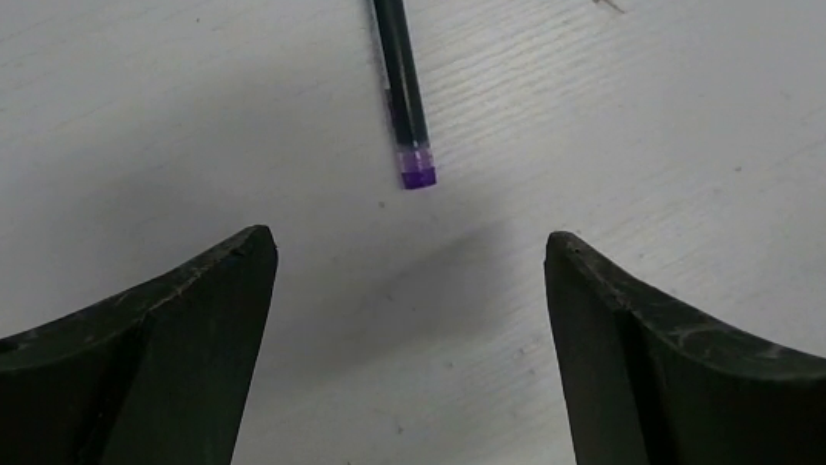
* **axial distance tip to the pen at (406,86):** 42 mm.
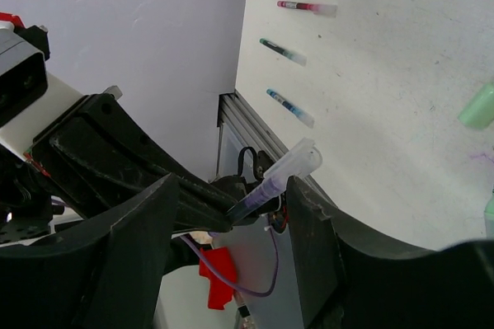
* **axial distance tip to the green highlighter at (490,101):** 110 mm.
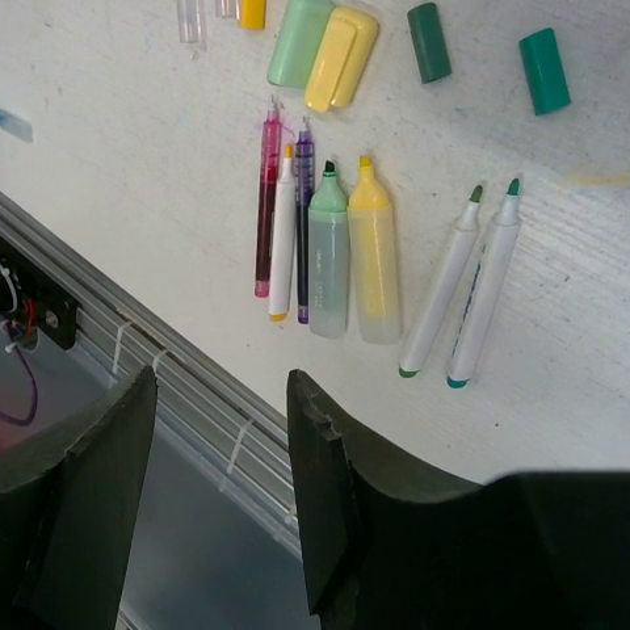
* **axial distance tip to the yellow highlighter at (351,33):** 164 mm.
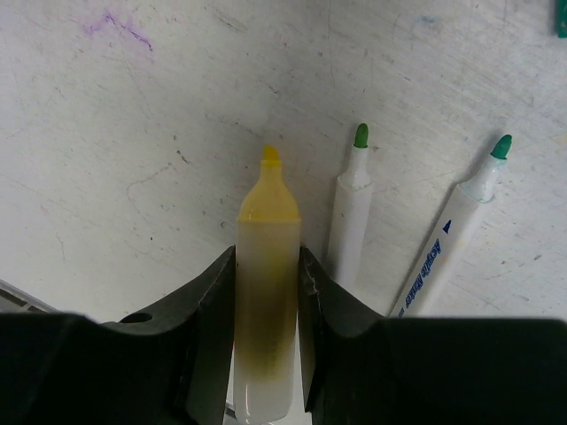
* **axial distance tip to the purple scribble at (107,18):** 45 mm.
